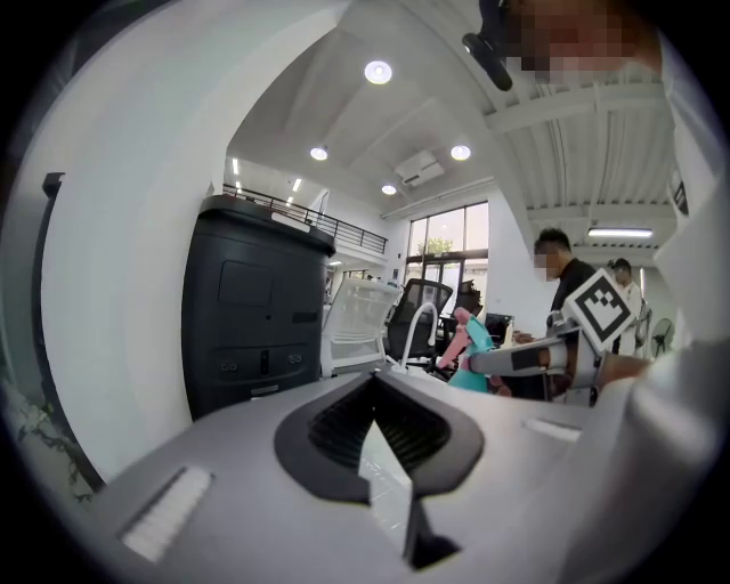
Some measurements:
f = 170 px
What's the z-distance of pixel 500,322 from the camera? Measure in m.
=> 3.31
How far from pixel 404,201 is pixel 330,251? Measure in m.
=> 6.77
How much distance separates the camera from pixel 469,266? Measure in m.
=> 4.84
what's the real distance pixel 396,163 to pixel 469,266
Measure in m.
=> 3.95
